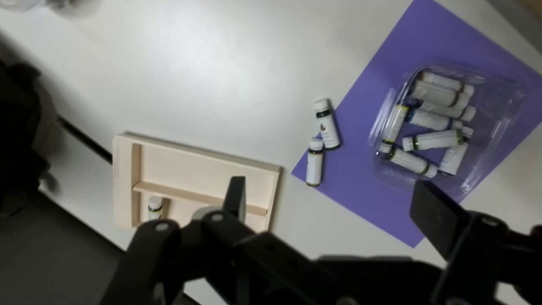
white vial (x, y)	(x=155, y=207)
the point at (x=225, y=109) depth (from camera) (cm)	51
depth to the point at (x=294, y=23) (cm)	45
